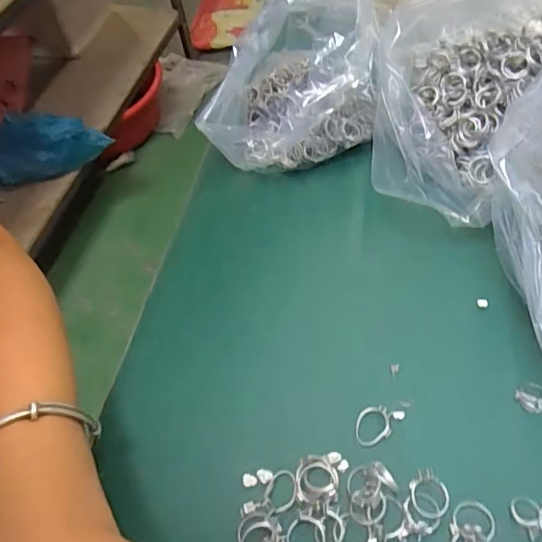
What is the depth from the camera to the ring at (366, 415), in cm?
31.5
